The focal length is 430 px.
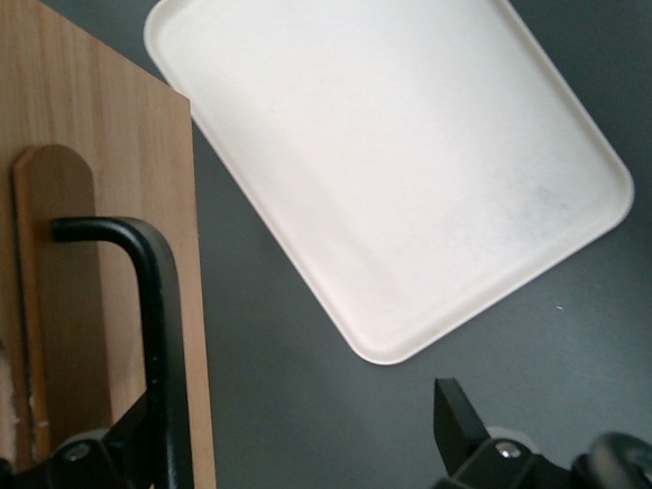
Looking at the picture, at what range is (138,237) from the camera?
12.6 cm

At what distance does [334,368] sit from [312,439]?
7.3cm

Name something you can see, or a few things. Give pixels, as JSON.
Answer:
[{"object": "black wire handle", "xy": [149, 339]}]

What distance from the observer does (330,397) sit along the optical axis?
402 millimetres

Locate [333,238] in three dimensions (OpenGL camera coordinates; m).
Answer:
(0.007, 0.006, -0.387)

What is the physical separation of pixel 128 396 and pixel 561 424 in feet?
1.206

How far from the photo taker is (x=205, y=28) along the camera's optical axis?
0.385 m

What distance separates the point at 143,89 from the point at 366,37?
0.765 feet

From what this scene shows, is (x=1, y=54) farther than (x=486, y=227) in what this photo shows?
No

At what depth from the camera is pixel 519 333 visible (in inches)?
14.75

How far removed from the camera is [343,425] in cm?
40.3

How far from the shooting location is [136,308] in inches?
6.83

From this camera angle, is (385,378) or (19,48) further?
(385,378)

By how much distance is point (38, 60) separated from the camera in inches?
5.47

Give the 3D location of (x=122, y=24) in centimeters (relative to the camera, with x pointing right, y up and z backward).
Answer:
(-18.8, 20.4, -39.4)

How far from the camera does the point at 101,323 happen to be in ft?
0.491

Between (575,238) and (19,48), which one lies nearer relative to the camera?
(19,48)

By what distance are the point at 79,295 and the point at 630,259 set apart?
1.312ft
